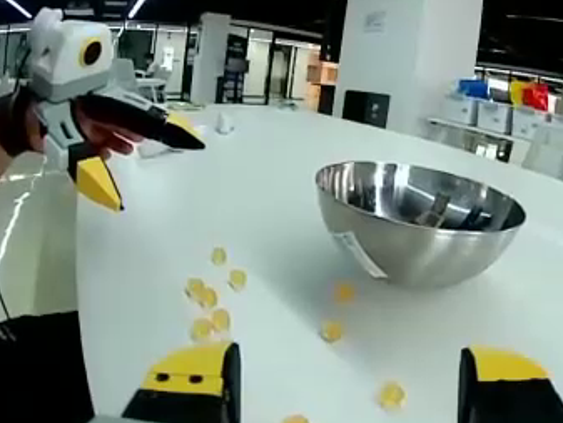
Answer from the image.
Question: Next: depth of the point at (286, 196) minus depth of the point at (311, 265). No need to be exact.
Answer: ~19 centimetres

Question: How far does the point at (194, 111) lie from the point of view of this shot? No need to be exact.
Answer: ~149 centimetres

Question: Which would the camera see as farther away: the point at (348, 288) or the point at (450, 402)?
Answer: the point at (348, 288)

